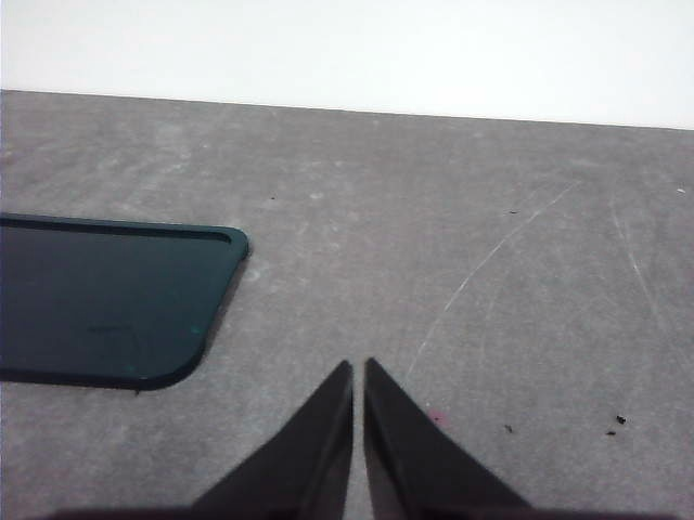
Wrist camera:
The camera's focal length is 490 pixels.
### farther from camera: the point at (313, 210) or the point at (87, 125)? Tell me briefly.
The point at (87, 125), by depth.

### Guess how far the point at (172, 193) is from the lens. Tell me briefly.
The point at (172, 193) sits about 45.4 centimetres away.

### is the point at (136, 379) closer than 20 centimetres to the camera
no

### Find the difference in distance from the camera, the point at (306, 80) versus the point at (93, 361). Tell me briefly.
About 39.2 centimetres further away.

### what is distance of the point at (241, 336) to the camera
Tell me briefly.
It's roughly 29.9 centimetres from the lens.

